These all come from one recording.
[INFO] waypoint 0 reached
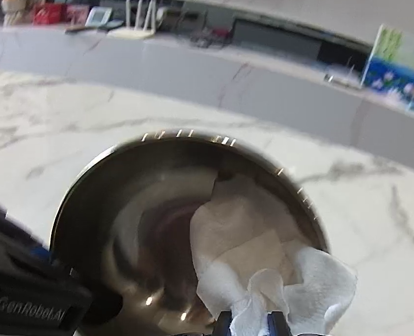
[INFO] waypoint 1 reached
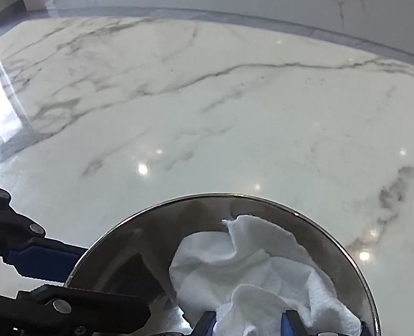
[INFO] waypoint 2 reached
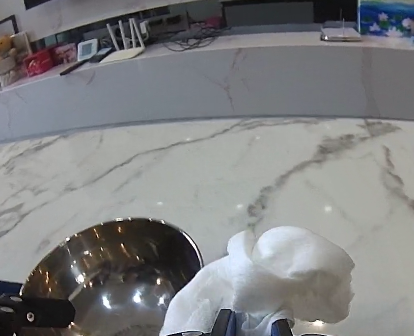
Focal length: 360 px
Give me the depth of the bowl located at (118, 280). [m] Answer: 0.260m.
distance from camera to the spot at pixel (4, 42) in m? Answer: 1.885m.
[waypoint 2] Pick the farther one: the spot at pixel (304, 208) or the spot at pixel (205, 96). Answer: The spot at pixel (205, 96).
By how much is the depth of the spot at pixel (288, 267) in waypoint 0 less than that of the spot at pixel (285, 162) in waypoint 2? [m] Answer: 0.295m.
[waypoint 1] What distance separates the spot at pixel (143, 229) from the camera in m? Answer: 0.153m.
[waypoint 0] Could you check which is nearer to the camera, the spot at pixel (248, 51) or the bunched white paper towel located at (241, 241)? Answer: The bunched white paper towel located at (241, 241).
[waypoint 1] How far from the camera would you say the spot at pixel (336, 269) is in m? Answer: 0.124m.
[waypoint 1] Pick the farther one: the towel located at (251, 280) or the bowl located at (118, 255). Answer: The bowl.
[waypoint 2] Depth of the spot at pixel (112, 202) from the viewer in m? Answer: 0.422m.
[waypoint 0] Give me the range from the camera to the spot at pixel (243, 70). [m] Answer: 1.427m.
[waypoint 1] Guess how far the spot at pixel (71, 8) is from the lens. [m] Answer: 1.989m.
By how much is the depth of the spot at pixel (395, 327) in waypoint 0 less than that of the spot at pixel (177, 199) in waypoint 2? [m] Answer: 0.174m.
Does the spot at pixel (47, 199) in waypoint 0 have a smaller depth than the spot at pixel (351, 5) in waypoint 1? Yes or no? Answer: Yes.
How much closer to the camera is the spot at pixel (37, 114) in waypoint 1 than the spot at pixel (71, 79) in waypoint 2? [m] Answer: 1.273m.
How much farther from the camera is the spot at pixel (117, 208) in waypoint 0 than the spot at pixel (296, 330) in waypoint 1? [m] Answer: 0.048m.
